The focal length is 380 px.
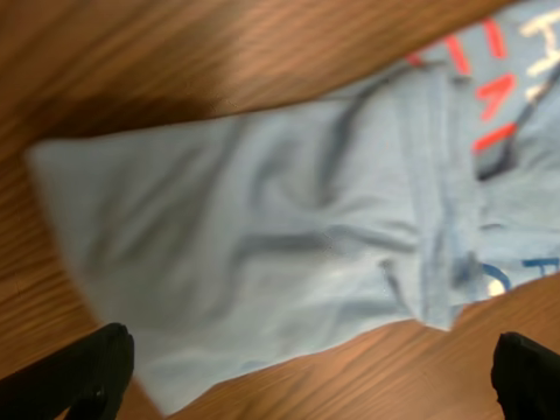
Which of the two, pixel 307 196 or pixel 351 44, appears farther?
pixel 307 196

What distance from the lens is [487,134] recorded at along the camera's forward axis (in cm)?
22.5

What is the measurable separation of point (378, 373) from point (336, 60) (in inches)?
9.21

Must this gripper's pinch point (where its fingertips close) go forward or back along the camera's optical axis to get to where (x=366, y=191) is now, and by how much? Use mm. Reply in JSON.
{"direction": "forward", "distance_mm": 122}

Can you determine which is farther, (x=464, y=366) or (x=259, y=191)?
(x=464, y=366)

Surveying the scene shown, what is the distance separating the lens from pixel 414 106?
7.94 inches

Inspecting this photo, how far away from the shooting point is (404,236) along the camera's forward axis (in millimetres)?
226

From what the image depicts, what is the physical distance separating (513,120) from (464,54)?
57mm

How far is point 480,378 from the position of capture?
318mm

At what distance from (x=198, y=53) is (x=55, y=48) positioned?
6.2cm

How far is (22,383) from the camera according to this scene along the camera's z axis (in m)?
0.07

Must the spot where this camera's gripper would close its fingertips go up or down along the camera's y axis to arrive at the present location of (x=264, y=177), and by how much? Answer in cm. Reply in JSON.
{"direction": "up", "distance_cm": 5.2}

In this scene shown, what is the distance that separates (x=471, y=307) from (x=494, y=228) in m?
0.08

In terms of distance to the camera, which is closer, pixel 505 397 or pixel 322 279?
pixel 505 397

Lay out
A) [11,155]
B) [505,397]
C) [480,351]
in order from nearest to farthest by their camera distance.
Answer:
[505,397], [11,155], [480,351]

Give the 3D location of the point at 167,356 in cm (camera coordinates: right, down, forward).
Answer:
(-7.0, 9.1, 24.2)

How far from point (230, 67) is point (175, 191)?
0.07m

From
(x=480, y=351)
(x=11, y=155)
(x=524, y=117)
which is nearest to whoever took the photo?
(x=11, y=155)

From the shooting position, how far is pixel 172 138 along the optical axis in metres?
0.20

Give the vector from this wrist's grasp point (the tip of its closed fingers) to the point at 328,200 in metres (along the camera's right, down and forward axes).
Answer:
(0.021, -0.040, 0.130)

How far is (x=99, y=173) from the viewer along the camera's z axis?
0.660 feet

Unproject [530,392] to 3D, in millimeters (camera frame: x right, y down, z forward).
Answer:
(53, 39, 75)

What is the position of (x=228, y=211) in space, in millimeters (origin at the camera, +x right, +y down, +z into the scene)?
(-29, 1, 221)

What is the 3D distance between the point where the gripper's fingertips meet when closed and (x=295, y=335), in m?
0.17

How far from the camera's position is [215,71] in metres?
0.19

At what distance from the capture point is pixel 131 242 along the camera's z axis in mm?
218

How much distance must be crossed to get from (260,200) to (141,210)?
64 mm
